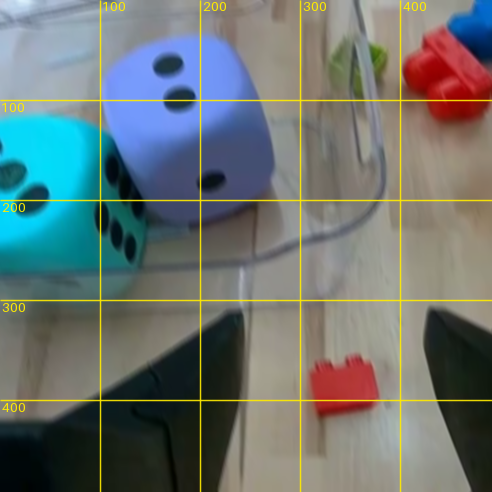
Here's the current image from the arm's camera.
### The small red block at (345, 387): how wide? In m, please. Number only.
0.021

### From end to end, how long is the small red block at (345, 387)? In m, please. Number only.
0.032

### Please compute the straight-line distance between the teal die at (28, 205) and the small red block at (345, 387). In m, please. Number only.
0.174

